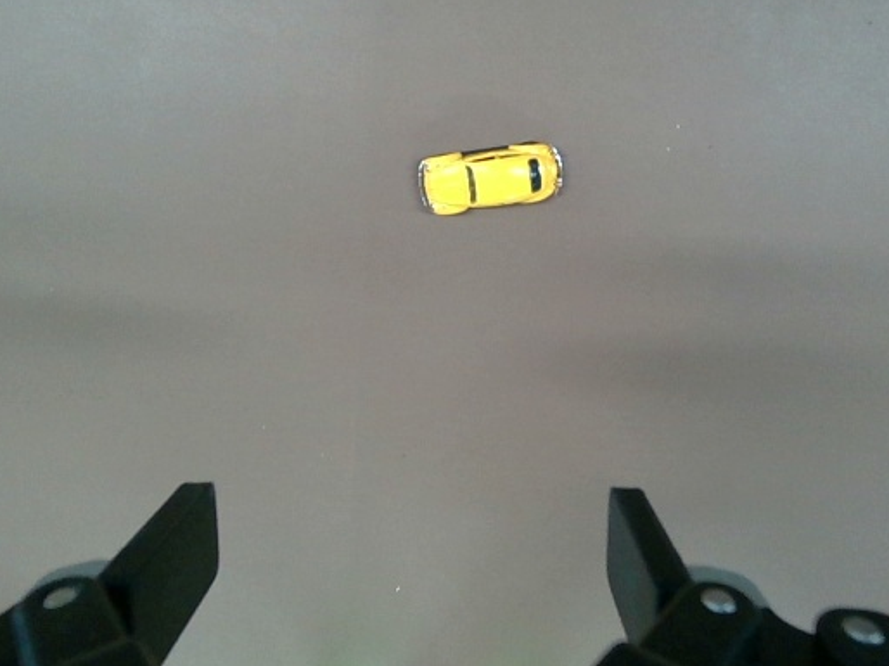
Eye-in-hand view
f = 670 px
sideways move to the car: right by 3.7 centimetres
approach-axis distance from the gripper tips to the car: 36.2 centimetres
